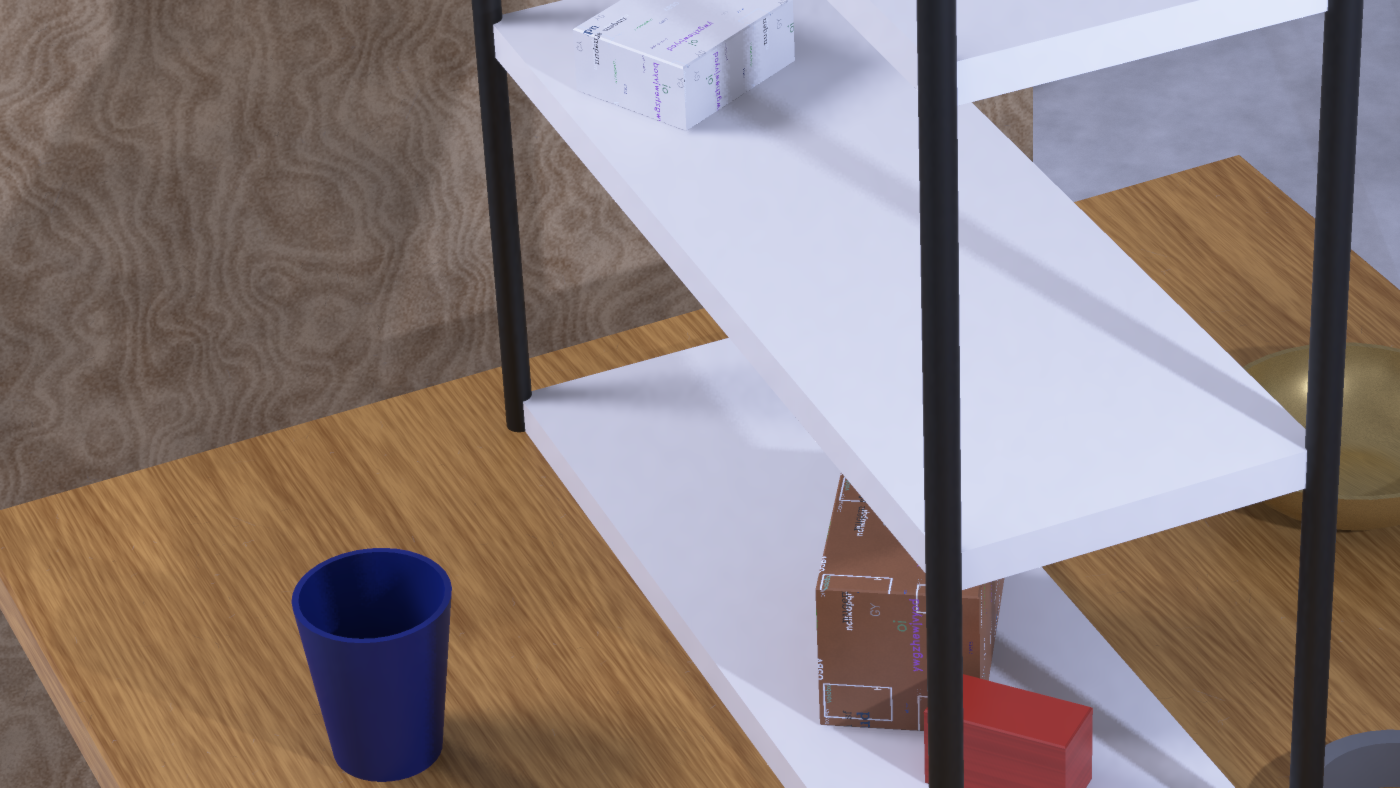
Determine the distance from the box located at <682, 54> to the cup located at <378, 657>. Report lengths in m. 0.29
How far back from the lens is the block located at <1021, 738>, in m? 1.72
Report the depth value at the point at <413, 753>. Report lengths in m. 1.80
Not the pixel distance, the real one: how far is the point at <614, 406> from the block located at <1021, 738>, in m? 0.37
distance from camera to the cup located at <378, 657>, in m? 1.76
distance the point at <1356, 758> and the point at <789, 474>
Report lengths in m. 0.33
